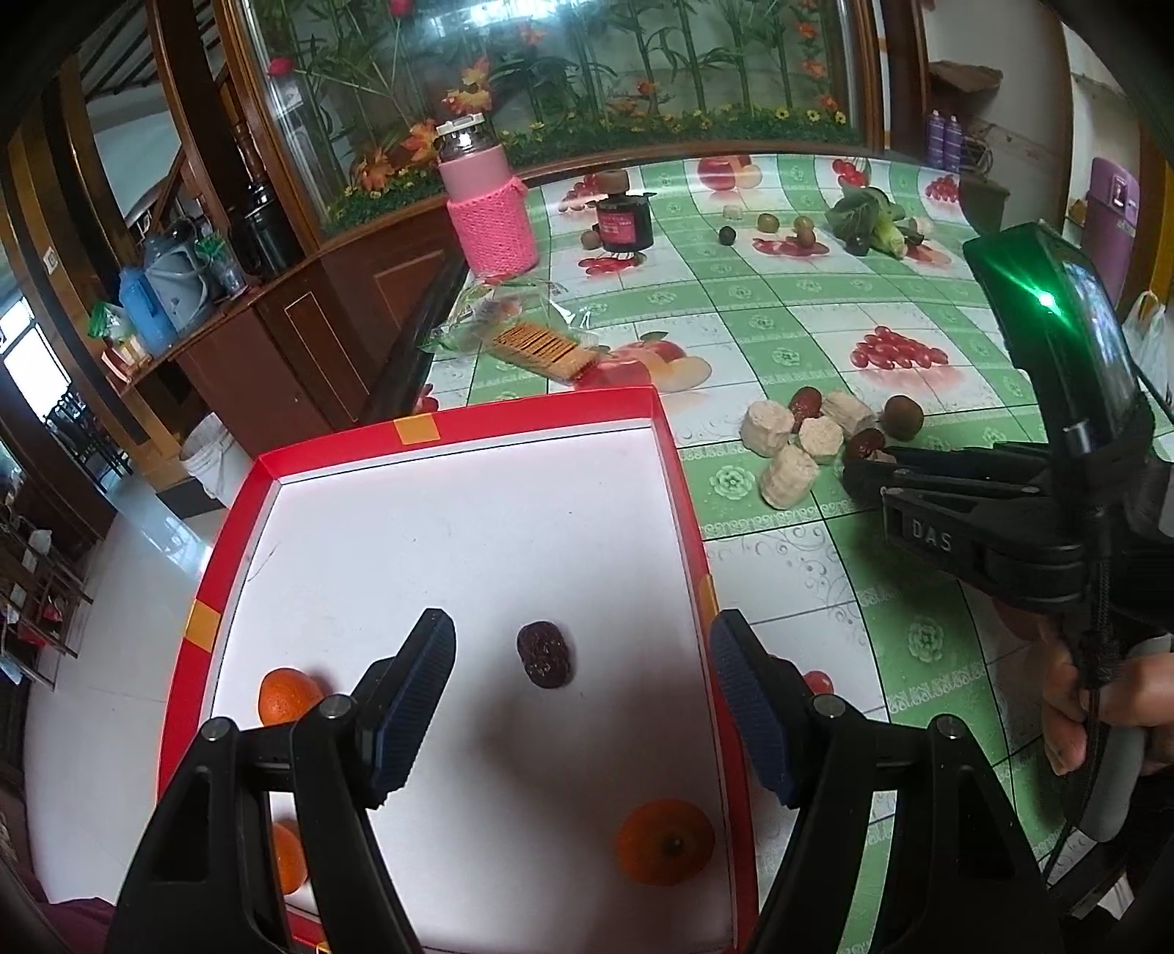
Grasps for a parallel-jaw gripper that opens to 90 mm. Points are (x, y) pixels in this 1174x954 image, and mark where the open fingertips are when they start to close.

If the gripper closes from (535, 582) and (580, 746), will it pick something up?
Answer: Yes

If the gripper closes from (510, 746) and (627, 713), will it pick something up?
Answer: No

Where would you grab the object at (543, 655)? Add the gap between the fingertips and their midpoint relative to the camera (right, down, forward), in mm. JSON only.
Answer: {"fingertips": [[502, 677], [596, 643]], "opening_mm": 39, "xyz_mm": [-13, 64, 167]}

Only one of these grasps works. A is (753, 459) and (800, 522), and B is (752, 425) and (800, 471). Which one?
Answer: A

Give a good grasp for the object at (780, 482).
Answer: [[751, 494], [825, 473]]

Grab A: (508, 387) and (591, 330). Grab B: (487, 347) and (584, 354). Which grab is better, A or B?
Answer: A

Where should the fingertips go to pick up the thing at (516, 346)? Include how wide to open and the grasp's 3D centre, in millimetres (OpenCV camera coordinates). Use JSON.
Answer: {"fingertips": [[506, 386], [564, 323]], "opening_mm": 83, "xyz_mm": [-33, -106, 319]}

